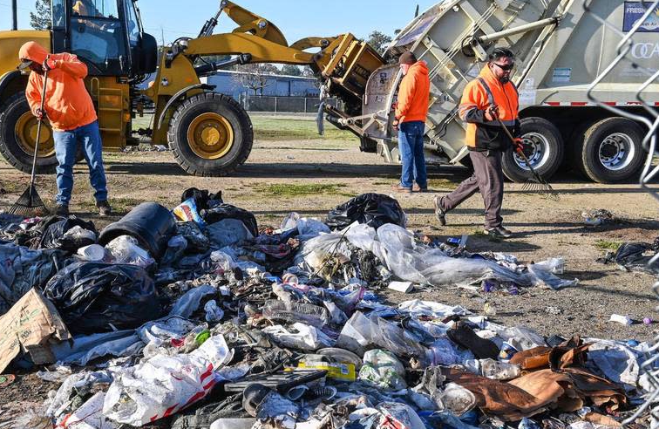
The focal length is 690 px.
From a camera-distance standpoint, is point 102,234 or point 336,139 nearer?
point 102,234

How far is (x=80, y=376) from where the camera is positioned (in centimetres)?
343

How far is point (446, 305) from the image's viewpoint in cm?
490

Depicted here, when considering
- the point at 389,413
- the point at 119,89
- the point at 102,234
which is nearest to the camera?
the point at 389,413

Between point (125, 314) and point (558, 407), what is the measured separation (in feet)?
8.32

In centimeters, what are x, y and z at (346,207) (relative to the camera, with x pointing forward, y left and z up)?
(668, -16, 6)

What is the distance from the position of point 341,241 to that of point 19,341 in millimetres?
2732

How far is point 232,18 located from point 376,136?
319cm

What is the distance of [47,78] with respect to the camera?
22.2 ft

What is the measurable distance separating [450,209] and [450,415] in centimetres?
439

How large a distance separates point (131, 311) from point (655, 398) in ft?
11.1

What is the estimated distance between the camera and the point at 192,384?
3.04m

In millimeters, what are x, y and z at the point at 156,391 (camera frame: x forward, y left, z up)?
(2956, 765, -780)

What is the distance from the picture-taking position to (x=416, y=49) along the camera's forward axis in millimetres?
10001

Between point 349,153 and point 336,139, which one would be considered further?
point 336,139

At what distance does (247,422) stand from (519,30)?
330 inches

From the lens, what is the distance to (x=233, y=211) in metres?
6.32

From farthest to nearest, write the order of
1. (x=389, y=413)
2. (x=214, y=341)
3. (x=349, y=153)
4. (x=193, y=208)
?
(x=349, y=153) > (x=193, y=208) > (x=214, y=341) > (x=389, y=413)

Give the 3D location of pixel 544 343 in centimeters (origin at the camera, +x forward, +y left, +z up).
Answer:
(421, -130, -78)

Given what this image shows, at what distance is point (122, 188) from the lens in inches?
357

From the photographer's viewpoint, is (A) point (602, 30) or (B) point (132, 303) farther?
(A) point (602, 30)

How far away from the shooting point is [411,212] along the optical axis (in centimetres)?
803

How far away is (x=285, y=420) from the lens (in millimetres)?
2803
